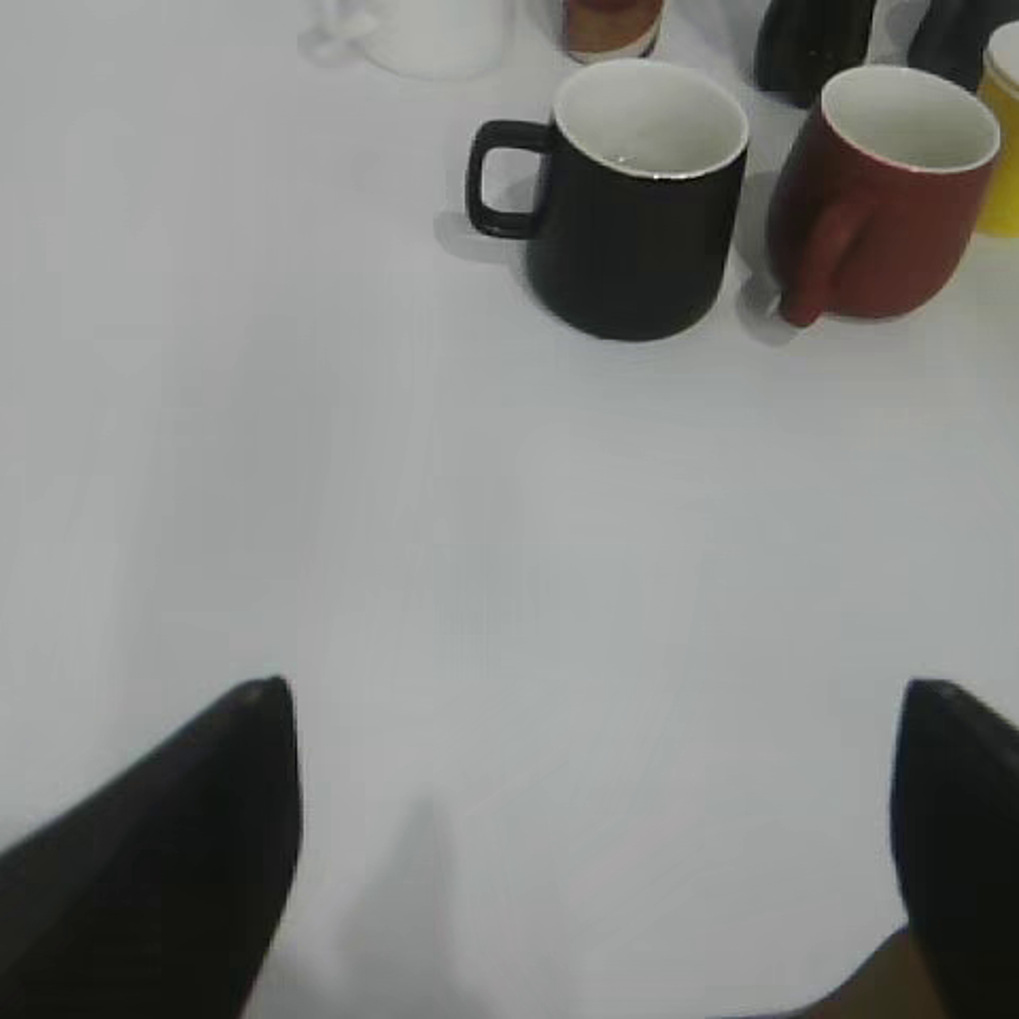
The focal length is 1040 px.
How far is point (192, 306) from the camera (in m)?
0.437
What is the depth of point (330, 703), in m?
0.334
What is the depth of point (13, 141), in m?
0.491
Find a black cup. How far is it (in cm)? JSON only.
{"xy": [631, 194], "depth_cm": 39.5}
